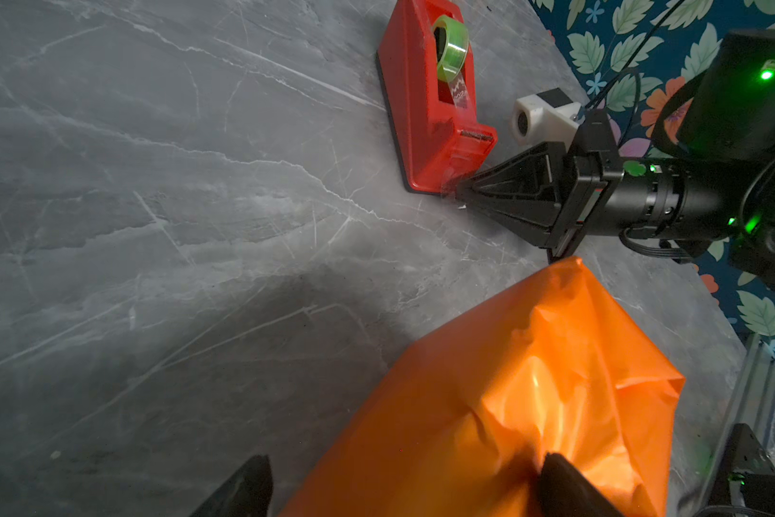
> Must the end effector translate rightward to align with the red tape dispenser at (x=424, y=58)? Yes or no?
yes
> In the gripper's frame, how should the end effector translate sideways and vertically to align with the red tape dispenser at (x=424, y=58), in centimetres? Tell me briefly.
Move 1.0 centimetres to the right and 12.4 centimetres up.
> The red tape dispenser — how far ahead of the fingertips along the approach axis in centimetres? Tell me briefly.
Roughly 23.6 centimetres ahead of the tips.
